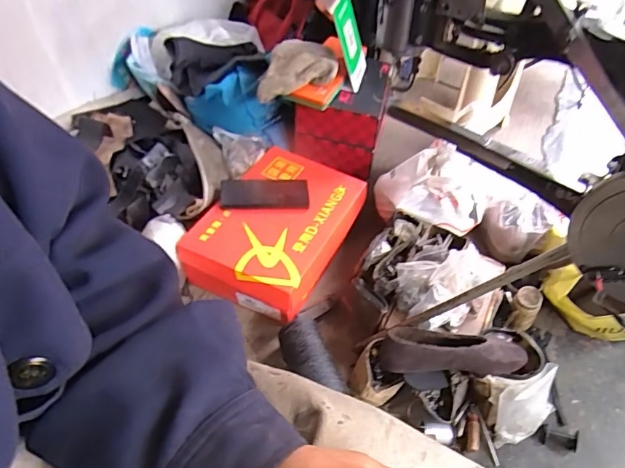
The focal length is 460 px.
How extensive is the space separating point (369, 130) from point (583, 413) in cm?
64.6

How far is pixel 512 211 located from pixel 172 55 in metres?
0.715

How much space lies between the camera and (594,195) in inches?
17.10

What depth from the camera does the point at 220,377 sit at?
27.7 centimetres

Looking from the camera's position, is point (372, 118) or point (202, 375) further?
point (372, 118)

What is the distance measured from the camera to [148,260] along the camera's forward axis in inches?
13.60

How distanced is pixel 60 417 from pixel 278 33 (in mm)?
1126

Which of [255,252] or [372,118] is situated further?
[372,118]

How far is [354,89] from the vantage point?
0.929m

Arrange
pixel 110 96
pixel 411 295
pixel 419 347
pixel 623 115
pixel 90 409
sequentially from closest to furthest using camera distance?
pixel 90 409
pixel 623 115
pixel 419 347
pixel 411 295
pixel 110 96

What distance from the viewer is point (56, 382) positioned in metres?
0.260

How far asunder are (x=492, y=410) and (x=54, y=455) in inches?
24.83

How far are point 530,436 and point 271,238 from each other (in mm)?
549

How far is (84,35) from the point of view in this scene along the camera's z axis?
0.904m

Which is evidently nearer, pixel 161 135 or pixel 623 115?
pixel 623 115

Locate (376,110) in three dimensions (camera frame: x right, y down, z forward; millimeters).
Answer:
(125, -224, 870)

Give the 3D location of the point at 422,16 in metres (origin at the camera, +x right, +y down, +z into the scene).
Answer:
(0.115, -0.218, 0.476)

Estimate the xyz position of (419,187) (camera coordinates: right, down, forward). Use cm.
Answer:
(20.4, -8.4, 85.0)

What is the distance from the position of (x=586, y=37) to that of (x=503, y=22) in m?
0.082

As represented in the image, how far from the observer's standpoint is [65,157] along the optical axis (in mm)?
327

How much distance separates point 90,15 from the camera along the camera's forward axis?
2.962ft

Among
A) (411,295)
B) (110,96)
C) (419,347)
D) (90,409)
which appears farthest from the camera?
(110,96)

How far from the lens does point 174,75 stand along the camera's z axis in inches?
37.86
